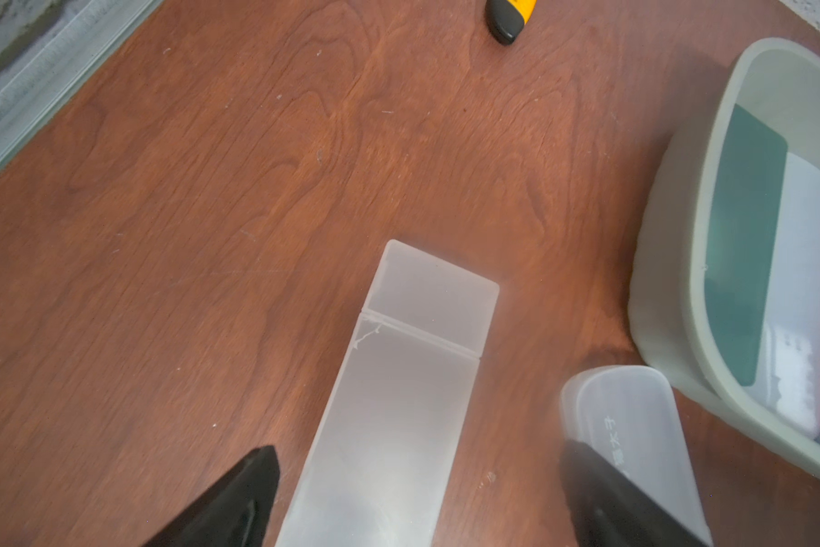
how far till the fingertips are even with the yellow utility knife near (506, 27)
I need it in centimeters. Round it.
Close to 23 cm.
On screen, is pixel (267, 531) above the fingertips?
No.
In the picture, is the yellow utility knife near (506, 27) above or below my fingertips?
In the picture, the yellow utility knife near (506, 27) is above the fingertips.
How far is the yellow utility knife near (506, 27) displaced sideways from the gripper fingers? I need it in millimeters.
Around 64 mm to the right.
